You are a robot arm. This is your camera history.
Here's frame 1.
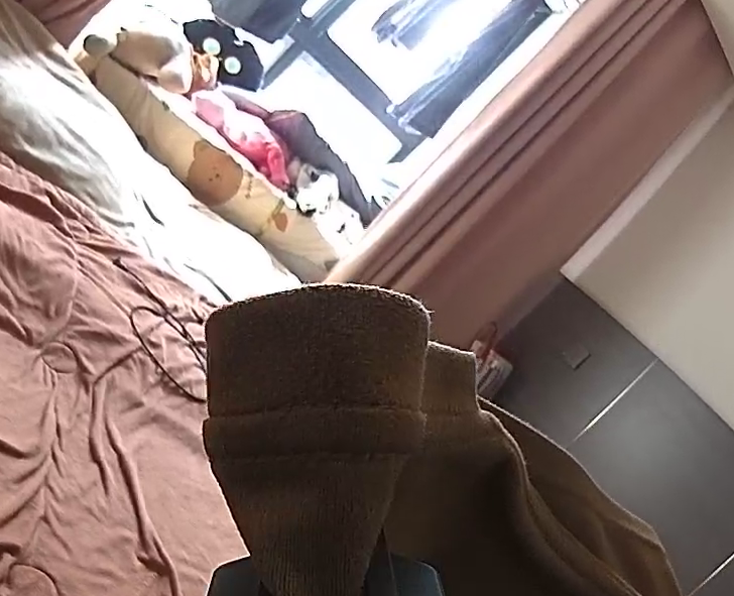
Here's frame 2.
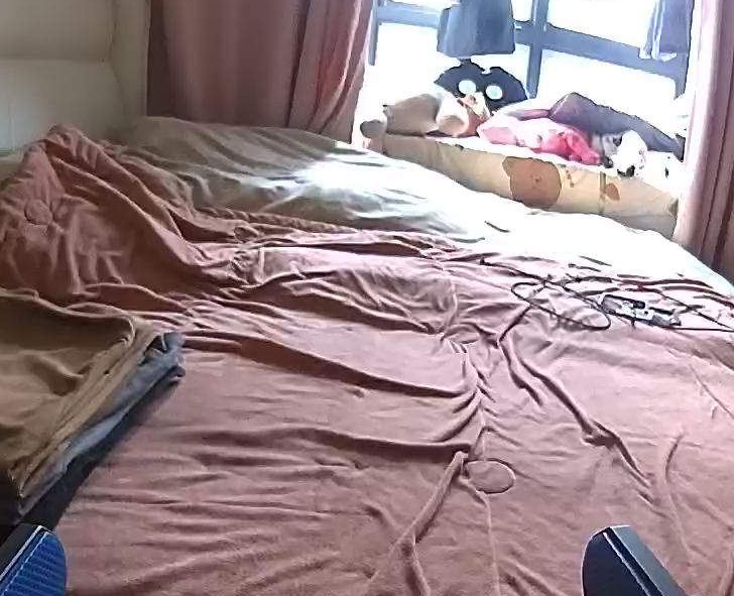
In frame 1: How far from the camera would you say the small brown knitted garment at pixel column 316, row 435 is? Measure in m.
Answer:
0.088 m
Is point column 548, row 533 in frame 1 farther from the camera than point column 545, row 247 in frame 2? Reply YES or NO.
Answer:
NO
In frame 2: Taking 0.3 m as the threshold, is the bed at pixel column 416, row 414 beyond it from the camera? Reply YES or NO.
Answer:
YES
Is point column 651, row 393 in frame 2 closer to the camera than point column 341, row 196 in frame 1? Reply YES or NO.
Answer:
YES
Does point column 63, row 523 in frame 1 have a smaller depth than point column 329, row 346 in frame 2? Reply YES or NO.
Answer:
YES
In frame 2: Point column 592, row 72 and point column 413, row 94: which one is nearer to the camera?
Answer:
point column 413, row 94
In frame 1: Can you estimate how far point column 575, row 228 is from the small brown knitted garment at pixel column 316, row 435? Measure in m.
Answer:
2.344 m
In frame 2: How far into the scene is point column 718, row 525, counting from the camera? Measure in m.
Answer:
0.498 m
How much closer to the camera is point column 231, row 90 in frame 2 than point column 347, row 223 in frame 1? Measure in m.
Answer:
0.433 m
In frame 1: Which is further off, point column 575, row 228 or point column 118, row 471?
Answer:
point column 575, row 228
